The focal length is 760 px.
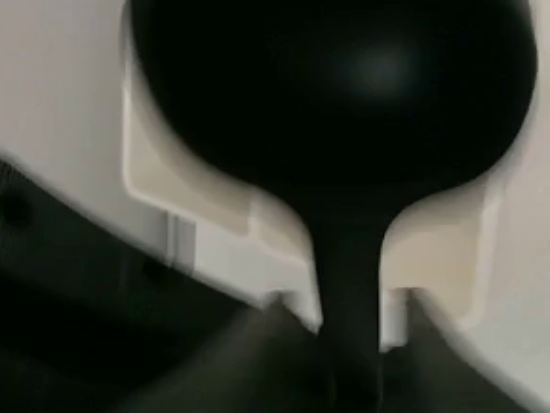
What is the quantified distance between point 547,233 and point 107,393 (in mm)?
226

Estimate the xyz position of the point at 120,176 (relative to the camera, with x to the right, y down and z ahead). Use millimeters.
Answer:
(-138, -28, 709)

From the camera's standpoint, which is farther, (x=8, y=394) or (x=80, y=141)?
(x=80, y=141)

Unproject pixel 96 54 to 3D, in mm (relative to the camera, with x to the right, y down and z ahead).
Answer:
(-152, -131, 673)

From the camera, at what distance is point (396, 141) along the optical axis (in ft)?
0.338

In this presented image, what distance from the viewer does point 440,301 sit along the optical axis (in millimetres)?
311

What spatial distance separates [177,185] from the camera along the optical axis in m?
0.482

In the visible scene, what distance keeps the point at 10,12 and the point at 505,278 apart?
479 millimetres

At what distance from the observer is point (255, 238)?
0.382 metres

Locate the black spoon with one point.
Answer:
[333, 31]

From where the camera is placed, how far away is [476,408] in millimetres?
84

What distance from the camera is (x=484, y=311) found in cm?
28.0

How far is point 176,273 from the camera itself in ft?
0.523

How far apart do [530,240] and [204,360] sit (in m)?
0.225

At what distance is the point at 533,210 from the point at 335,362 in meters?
0.185

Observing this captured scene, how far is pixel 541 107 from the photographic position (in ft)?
0.918
